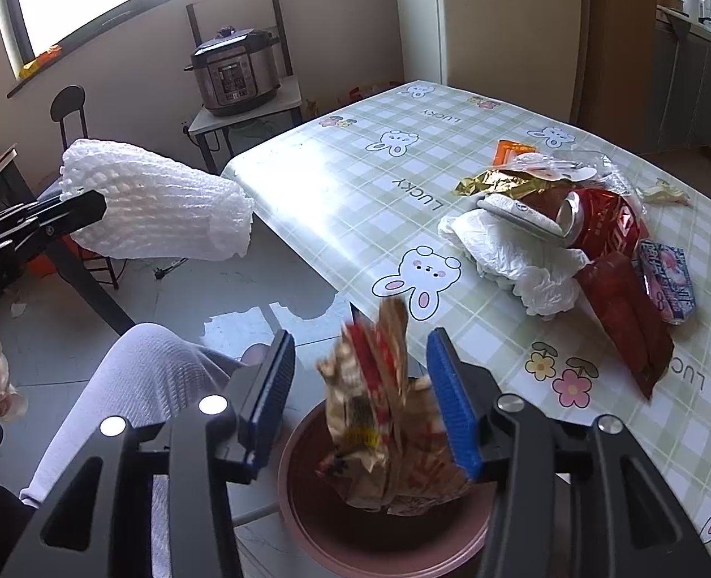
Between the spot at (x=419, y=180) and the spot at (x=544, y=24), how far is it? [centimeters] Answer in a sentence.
distance from the spot at (x=544, y=24) to the spot at (x=419, y=180) is roughly 72.6 centimeters

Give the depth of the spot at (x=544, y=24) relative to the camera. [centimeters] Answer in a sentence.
In this image, the depth of the spot at (x=544, y=24) is roughly 64.8 centimeters.

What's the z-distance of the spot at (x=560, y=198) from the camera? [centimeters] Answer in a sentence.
From the viewpoint of this photo, the spot at (x=560, y=198) is 33.7 centimeters away.

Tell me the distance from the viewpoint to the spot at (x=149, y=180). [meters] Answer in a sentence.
The spot at (x=149, y=180) is at a depth of 0.160 meters.

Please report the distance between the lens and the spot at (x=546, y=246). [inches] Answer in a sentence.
The distance from the camera to the spot at (x=546, y=246) is 11.5 inches.

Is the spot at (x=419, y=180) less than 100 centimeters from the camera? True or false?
true

